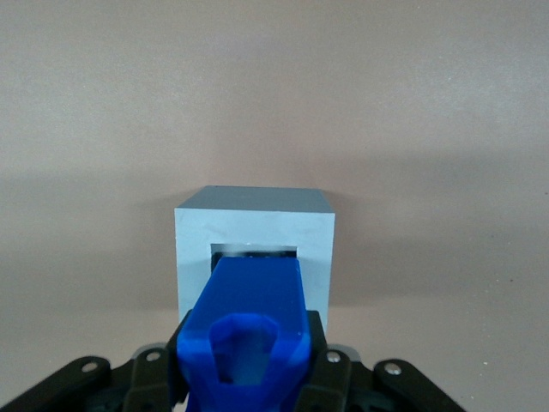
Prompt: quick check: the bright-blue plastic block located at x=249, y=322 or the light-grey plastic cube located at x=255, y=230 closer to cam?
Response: It's the bright-blue plastic block.

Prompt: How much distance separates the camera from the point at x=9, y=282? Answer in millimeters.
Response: The camera is 280 millimeters from the point at x=9, y=282.

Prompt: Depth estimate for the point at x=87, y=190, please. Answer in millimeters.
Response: I'd estimate 263 millimeters.

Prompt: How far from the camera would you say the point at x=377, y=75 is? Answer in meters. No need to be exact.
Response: Looks like 0.24 meters.

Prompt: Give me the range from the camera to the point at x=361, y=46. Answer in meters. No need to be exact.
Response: 0.24 meters, roughly.

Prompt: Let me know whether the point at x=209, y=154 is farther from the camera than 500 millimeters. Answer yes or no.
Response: No.

